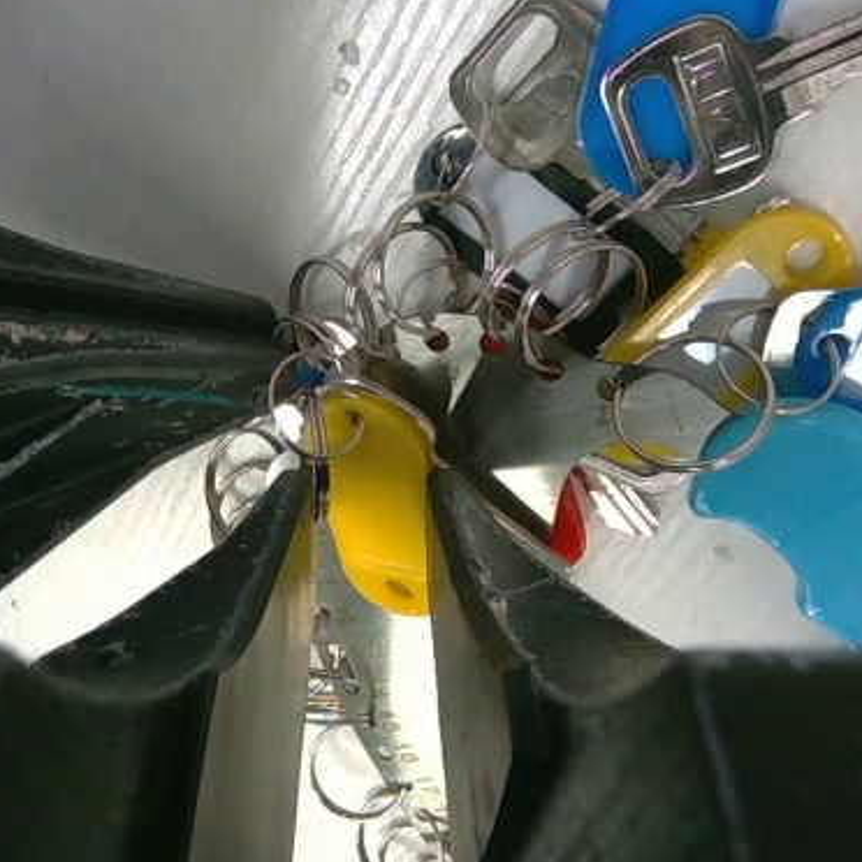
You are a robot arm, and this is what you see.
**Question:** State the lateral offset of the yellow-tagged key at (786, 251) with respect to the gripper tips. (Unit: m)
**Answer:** Right: 0.060 m

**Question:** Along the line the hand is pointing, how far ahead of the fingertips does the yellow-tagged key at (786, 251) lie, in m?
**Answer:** About 0.015 m

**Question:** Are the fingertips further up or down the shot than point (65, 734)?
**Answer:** Up

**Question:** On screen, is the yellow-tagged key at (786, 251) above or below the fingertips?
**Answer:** Above

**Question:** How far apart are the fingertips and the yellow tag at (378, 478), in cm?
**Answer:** About 0.3 cm

